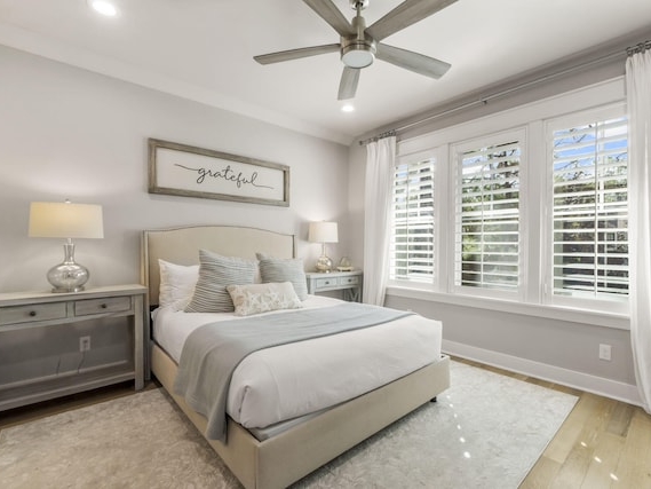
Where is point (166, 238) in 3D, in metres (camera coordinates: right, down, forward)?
(-1.51, -0.06, 3.20)

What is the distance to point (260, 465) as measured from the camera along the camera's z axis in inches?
56.8

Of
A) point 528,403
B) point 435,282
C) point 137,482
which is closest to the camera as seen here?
point 137,482

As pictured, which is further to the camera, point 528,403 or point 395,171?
point 395,171

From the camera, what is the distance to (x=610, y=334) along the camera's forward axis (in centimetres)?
256

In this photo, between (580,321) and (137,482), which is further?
(580,321)

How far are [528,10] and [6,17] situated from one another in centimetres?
366

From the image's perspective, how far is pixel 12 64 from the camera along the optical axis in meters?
2.61

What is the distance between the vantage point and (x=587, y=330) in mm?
2673

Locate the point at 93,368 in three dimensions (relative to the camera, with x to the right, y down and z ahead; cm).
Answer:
(-198, 106, 289)

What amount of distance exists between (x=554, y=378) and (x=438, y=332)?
1.33 metres

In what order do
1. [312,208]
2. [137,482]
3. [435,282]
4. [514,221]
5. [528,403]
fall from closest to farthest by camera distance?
1. [137,482]
2. [528,403]
3. [514,221]
4. [435,282]
5. [312,208]

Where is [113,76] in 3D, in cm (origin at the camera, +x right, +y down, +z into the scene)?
(-188, -150, 300)

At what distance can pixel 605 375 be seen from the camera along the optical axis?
2579mm

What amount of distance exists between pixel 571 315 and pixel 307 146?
11.3ft

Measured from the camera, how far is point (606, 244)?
255 centimetres

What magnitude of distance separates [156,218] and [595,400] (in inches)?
160

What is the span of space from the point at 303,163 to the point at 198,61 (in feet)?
5.80

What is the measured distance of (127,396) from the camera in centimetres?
265

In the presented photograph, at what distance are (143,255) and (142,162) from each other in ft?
2.94

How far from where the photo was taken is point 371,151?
14.5 ft

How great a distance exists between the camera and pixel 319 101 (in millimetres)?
3672

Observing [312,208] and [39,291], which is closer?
[39,291]
